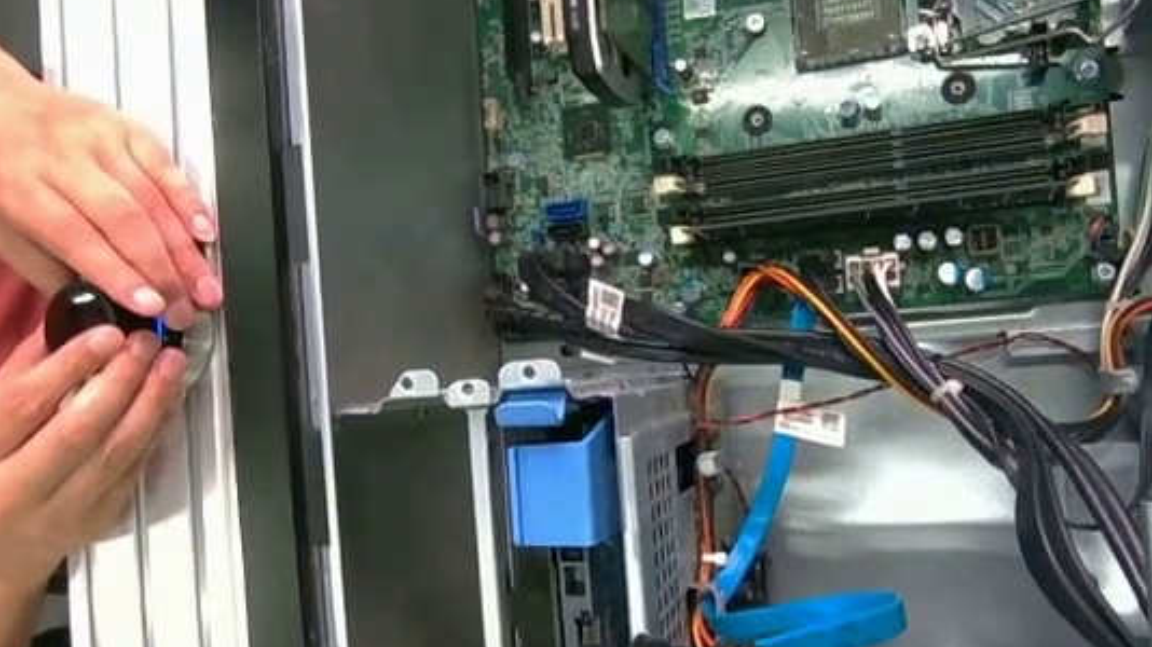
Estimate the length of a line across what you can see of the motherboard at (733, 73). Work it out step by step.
True size ≈ 25.7 cm
Endpoints: (482, 73), (1118, 73)
Apparent size = 1118 - 482 = 636 px
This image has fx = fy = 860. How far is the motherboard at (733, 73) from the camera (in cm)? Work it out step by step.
Distance = focal length * true size / apparent size = 860 * 25.7 / 636 = 34.8 cm
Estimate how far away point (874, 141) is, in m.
0.326
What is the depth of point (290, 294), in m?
0.232
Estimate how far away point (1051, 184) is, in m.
0.298
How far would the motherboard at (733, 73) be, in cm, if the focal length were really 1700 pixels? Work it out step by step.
Distance = focal length * true size / apparent size = 1700 * 25.7 / 636 = 68.7 cm
